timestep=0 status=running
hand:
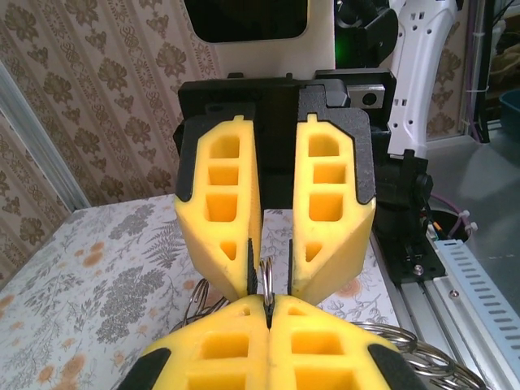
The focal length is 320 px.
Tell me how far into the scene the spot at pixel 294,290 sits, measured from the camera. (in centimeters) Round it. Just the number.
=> 9
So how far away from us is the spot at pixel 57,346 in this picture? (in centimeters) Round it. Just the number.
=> 47
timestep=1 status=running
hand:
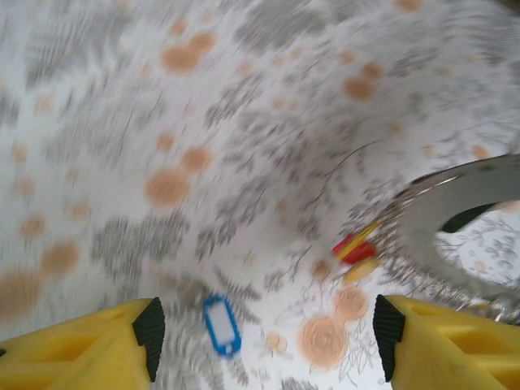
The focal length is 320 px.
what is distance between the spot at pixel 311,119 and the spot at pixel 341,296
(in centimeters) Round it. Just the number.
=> 20
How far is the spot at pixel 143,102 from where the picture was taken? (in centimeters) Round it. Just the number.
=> 34
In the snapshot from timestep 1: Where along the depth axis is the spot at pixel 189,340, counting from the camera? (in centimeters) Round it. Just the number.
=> 25
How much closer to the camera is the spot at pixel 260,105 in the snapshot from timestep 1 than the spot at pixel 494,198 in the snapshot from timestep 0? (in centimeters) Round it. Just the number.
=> 16
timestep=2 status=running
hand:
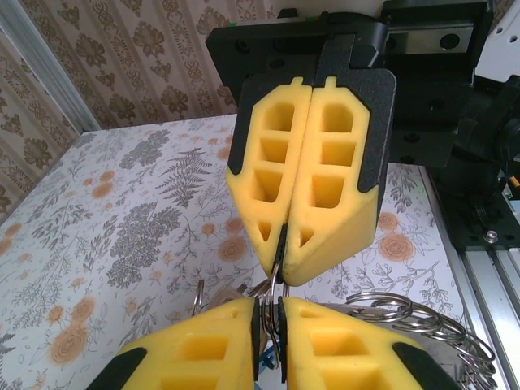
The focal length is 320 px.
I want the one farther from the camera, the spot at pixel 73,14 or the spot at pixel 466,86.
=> spot at pixel 73,14
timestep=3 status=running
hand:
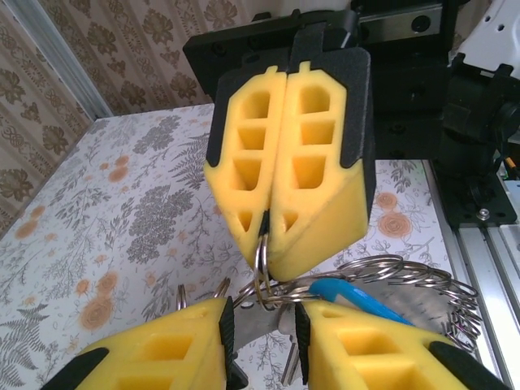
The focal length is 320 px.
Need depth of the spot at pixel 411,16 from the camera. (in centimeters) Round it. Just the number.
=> 11
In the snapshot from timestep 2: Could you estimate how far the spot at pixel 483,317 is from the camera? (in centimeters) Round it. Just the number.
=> 31
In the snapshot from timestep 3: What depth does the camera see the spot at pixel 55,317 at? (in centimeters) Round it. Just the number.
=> 42
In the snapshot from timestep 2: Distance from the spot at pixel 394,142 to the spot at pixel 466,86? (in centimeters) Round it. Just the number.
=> 4
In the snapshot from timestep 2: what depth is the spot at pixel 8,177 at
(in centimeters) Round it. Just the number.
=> 62
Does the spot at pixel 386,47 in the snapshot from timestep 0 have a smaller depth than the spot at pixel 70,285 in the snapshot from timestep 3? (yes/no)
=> Yes.
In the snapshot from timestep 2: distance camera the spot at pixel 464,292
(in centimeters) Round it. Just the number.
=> 32
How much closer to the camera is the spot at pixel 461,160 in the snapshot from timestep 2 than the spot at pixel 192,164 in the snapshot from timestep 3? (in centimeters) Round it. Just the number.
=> 22
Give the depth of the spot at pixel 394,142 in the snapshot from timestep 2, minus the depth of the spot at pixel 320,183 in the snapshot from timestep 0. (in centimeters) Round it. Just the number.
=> 3
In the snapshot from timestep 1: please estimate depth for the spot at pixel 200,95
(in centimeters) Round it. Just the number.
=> 36
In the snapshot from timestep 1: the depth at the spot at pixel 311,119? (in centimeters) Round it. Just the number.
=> 36
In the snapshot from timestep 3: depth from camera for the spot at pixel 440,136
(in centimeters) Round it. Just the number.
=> 13
